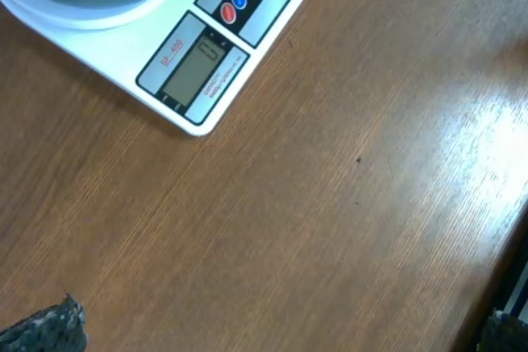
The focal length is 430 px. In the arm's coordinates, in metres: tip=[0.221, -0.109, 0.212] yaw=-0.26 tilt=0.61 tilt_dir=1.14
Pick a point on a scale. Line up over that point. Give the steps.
Scale: at (178, 44)
Where the gripper would land: (251, 269)
Gap right in the picture ~ -0.057 m
Gap up in the picture ~ 0.162 m
Picture right, in the arm's axes = (cos(yaw), sin(yaw)) = (cos(-0.26), sin(-0.26)) = (0.966, -0.257)
Picture up, in the arm's axes = (-sin(yaw), cos(yaw)) = (0.257, 0.966)
Move = gap right * picture right + gap up * picture up = -0.057 * (0.966, -0.257) + 0.162 * (0.257, 0.966) = (-0.013, 0.171) m
New position = tip + move = (0.221, -0.109) + (-0.013, 0.171) = (0.208, 0.062) m
Length of the move = sqrt((-0.013)**2 + 0.171**2) = 0.171 m
Lined up before moving (within 0.02 m)? 0.171 >= 0.02, so no
